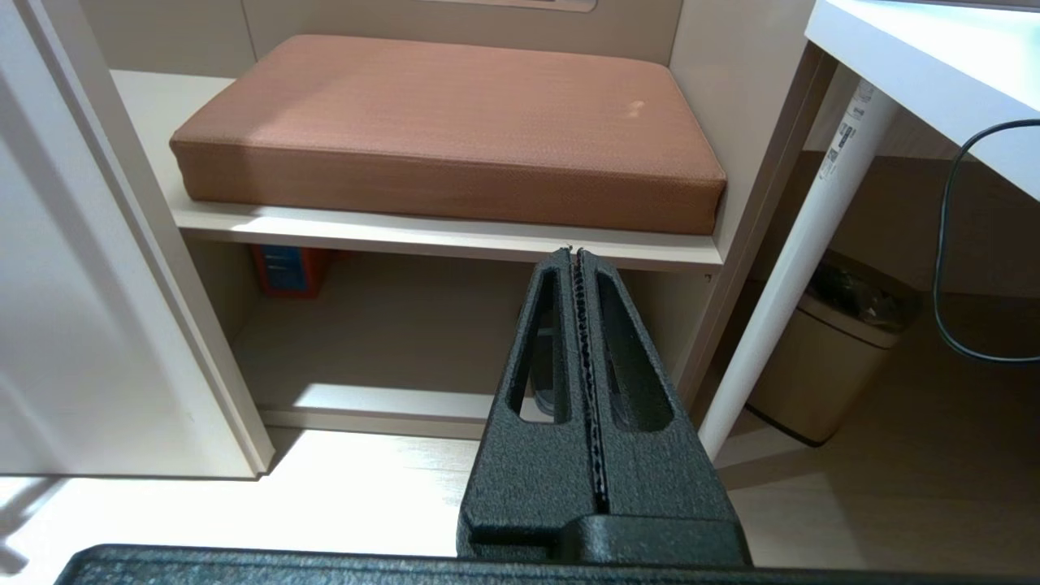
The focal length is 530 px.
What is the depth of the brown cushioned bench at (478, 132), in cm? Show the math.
Physical size ≈ 66.2 cm
Endpoints: (195, 113), (711, 149)
Apparent size = √((711 - 195)² + (149 - 113)²) = 517 px
Depth = focal length × physical size / apparent size = 530 × 66.2 / 517 = 67.9 cm
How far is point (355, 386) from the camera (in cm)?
91.5
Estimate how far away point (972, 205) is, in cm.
116.7
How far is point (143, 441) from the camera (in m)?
0.760
